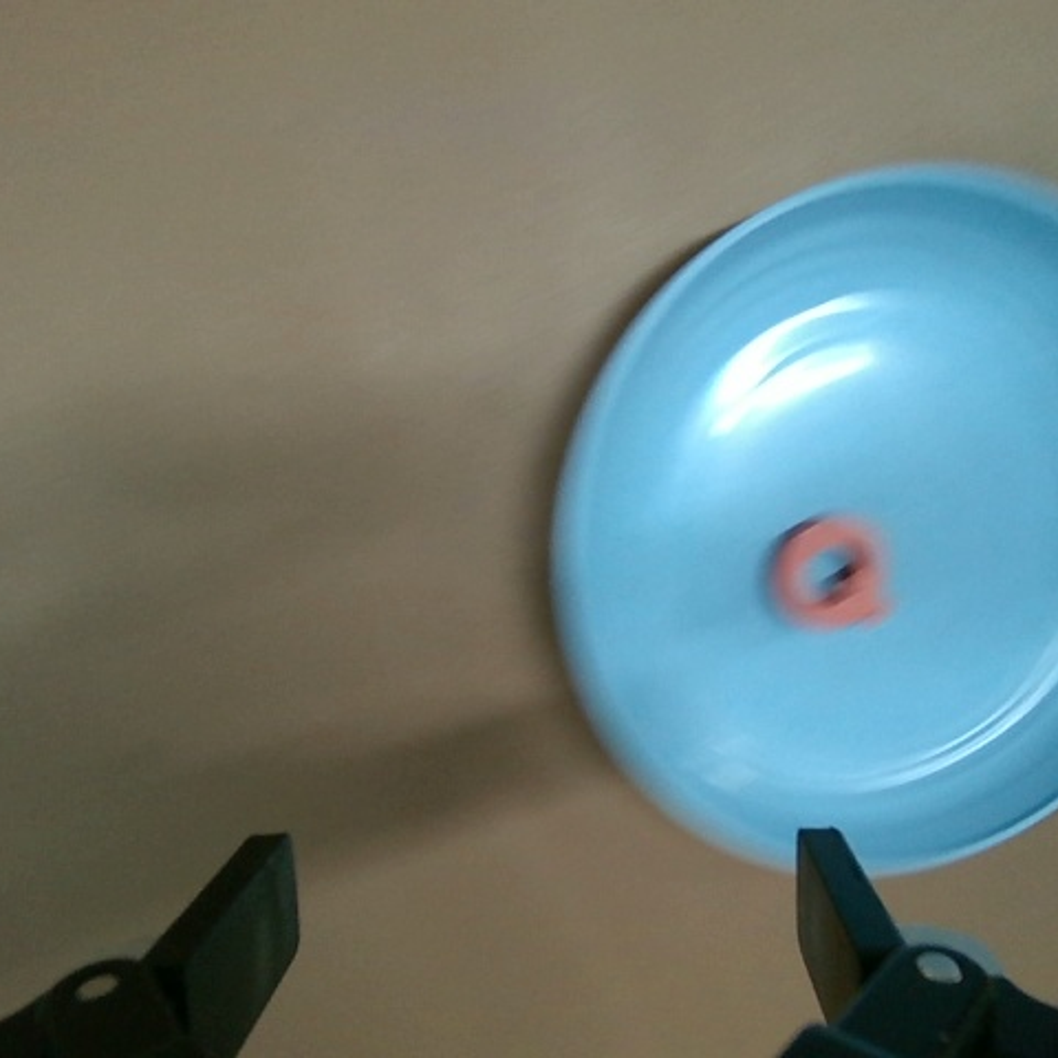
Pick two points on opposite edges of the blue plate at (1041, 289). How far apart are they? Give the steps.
Real span: about 19.8 cm
Opposite edges: (891, 170), (891, 873)
Apparent span = 873 - 170 = 703 px
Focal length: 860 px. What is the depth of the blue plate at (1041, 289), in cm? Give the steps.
Distance = focal length * real span / apparent span = 860 * 19.8 / 703 = 24.2 cm
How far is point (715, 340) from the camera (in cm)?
23.2
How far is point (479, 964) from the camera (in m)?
0.26
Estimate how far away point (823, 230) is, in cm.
22.7
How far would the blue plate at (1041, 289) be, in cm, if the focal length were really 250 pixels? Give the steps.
Distance = focal length * real span / apparent span = 250 * 19.8 / 703 = 7.0 cm
